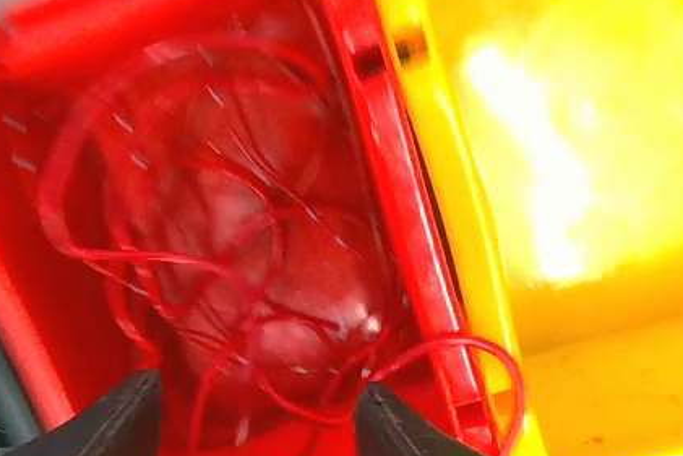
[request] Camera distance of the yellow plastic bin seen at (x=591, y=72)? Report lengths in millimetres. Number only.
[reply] 198
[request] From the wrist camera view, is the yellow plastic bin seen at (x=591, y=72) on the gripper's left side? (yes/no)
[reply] No.
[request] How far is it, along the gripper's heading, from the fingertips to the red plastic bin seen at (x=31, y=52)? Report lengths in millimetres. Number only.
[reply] 91
